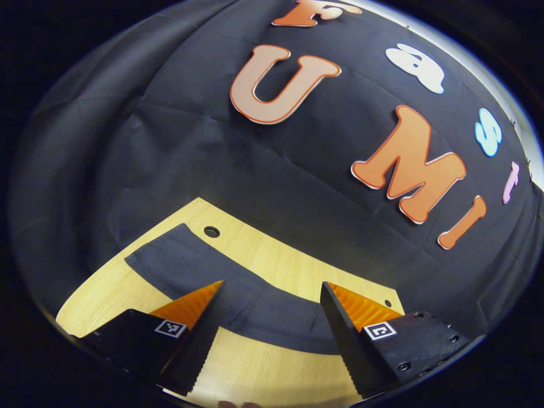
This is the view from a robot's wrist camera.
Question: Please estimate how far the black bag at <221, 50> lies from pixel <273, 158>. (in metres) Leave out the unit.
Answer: can't see any black bag

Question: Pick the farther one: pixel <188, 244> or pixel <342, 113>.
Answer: pixel <188, 244>

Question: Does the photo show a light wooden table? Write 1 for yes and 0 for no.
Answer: 1

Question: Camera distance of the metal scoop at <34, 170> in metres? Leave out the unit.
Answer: not found

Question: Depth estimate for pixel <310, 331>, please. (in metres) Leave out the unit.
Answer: 0.39

